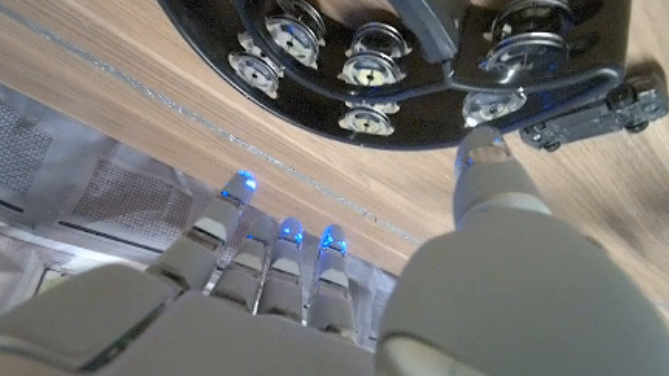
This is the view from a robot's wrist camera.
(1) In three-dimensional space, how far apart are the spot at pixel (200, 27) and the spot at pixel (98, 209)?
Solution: 46.0 centimeters
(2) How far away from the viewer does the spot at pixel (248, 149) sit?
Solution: 46.2 centimeters
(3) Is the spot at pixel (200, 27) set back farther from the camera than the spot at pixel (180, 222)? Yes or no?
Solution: no
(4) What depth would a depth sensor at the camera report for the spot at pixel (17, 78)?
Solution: 47.8 centimeters
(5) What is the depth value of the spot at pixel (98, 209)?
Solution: 55.1 centimeters
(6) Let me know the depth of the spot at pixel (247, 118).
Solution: 39.2 centimeters
